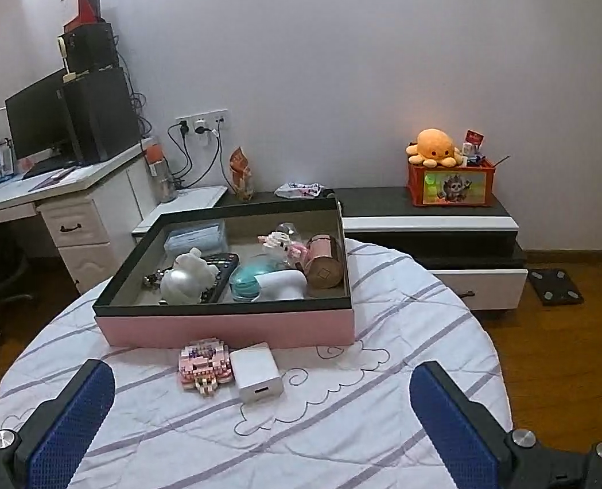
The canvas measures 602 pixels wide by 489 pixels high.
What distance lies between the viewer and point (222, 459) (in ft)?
0.781

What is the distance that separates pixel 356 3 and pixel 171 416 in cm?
141.1

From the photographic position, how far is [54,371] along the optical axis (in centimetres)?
32.0

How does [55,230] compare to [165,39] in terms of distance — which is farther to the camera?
[165,39]

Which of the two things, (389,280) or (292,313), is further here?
(389,280)

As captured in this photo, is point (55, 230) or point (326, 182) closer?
point (55, 230)

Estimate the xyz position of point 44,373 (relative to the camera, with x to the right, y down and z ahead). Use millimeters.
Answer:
(-298, 151, 315)

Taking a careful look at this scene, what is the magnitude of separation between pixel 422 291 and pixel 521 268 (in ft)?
3.320

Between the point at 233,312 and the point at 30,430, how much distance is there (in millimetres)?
270

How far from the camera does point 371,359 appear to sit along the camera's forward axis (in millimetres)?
318

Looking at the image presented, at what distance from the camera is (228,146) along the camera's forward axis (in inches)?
58.24

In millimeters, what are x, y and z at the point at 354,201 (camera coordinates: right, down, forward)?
(211, -166, 1363)

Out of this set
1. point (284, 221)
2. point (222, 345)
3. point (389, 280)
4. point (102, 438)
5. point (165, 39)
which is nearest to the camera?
point (102, 438)

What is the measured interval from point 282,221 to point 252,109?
1022 mm

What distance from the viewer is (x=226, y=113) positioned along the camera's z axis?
140.4cm

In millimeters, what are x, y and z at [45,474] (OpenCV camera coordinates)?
(-58, 53, 52)

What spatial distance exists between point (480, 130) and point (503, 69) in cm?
29.4

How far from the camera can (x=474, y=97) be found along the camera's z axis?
1240 mm

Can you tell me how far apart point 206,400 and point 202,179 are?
1398mm

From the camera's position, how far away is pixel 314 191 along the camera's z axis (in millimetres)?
1432

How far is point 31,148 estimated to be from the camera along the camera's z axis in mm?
1383

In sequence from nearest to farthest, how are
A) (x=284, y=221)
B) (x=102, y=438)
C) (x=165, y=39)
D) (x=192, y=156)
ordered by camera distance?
(x=102, y=438)
(x=284, y=221)
(x=165, y=39)
(x=192, y=156)

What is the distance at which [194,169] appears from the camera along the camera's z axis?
60.66 inches
